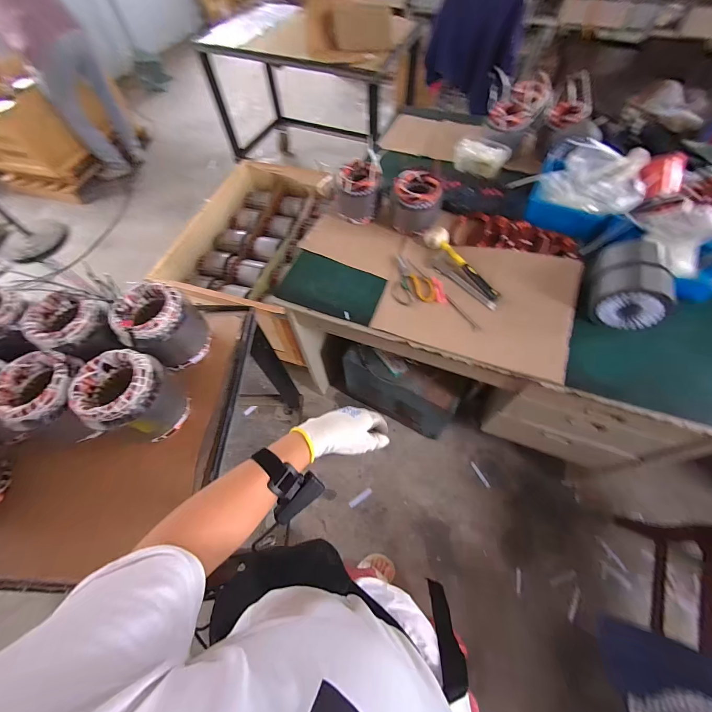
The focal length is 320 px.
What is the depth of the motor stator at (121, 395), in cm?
62.4
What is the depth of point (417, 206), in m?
0.915
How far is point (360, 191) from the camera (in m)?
0.939
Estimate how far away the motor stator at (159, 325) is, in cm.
70.8
